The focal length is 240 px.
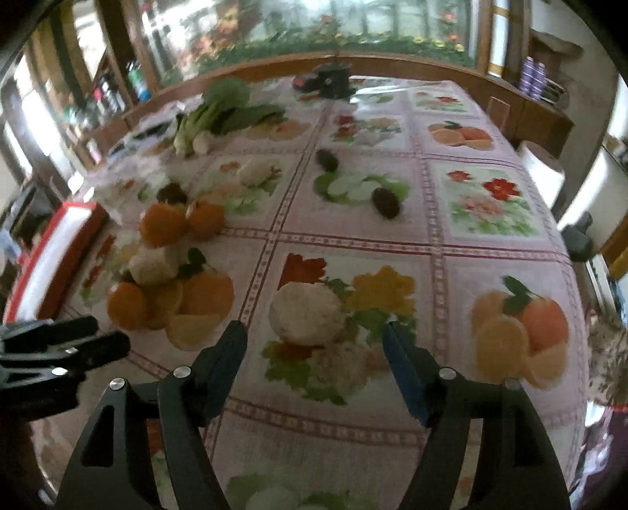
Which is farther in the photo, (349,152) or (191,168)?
(191,168)

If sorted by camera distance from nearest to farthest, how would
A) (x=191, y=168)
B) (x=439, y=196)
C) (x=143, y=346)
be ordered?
(x=143, y=346), (x=439, y=196), (x=191, y=168)

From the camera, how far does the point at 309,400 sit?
116 mm

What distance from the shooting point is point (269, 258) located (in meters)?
0.172

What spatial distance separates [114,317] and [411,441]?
0.208m

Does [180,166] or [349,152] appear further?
[180,166]

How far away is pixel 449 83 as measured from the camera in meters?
0.345

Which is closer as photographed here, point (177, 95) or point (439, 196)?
point (439, 196)

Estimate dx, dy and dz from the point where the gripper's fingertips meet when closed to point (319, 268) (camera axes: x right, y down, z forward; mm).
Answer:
(4, -32, 34)

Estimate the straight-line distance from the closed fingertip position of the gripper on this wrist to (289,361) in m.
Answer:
0.025

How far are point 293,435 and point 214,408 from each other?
0.061 m

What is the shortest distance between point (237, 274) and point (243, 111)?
0.297 meters

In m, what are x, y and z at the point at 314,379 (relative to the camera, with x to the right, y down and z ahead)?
(0.002, 0.065, 0.123)

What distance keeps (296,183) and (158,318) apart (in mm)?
167

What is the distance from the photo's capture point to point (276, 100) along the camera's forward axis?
0.366 m

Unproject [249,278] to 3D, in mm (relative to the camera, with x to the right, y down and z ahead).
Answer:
(-44, 12, 165)

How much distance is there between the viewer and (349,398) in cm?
11.4

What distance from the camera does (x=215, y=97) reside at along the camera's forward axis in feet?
0.997

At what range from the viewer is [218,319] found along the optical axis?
15.0 centimetres

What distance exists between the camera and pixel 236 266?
0.562 feet

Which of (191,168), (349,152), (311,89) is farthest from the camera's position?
(311,89)

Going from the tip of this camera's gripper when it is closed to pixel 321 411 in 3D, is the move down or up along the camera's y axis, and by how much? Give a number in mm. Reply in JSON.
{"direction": "down", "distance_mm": 44}

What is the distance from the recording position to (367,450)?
9.6 cm

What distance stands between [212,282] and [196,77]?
4.580ft

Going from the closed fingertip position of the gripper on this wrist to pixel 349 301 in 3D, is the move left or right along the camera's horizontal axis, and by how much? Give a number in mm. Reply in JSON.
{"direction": "right", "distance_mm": 22}

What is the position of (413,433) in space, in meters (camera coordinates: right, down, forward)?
(0.054, 0.091, 0.096)

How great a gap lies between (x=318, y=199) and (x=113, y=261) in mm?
223
